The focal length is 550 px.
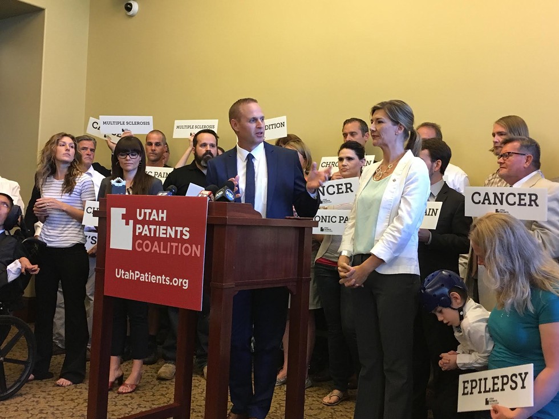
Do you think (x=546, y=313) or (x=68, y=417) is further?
(x=68, y=417)

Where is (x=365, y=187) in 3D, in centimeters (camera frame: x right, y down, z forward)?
(40, -10, 253)

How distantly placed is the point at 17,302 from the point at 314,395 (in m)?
1.88

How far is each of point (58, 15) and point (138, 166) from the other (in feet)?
11.6

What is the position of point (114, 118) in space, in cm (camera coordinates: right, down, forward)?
(-149, -82, 496)

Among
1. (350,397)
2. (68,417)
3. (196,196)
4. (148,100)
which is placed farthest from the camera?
(148,100)

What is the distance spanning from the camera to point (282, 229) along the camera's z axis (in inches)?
79.0

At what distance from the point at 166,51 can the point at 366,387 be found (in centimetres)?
440

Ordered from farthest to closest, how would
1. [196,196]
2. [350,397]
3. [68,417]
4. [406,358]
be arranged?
[350,397] > [68,417] > [406,358] > [196,196]

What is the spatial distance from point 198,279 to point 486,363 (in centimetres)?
123

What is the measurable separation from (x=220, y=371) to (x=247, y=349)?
2.67ft

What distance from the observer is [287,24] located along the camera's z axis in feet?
16.0

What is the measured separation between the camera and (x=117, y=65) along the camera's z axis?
6.09m

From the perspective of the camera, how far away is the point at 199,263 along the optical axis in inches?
68.2

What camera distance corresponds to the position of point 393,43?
4.20 metres

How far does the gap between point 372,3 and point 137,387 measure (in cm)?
332

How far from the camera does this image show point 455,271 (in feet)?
9.73

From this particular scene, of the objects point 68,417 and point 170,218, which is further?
point 68,417

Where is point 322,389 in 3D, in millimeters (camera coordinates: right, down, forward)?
(278, 1160, 3535)

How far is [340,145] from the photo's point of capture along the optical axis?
14.8 ft

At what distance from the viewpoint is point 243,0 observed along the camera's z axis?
205 inches

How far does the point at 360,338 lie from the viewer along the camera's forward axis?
2441 millimetres

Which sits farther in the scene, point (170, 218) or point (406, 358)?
point (406, 358)
